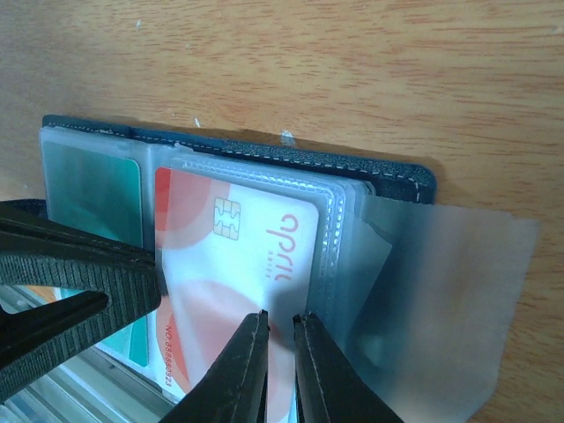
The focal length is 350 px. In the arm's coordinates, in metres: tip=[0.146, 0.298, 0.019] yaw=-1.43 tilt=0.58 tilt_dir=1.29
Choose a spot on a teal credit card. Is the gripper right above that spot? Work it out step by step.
Teal credit card: pixel (92, 187)
Spot straight below the gripper: (283, 329)
Gap right in the image: about -0.081 m
Gap up in the image: about 0.034 m
Image right, in the arm's axes = (cos(yaw), sin(yaw)) = (cos(-1.43), sin(-1.43)) = (0.140, -0.990)
Image up, in the arm's axes = (-sin(yaw), cos(yaw)) = (0.990, 0.140)
Move = gap right * image right + gap up * image up = -0.081 * (0.140, -0.990) + 0.034 * (0.990, 0.140) = (0.022, 0.085) m
Goal = tip + move = (0.146, 0.298) + (0.022, 0.085) = (0.168, 0.383) m
Length of the move = sqrt(0.022^2 + 0.085^2) = 0.088 m
Lined up (within 0.02 m)? 0.088 >= 0.02, so no
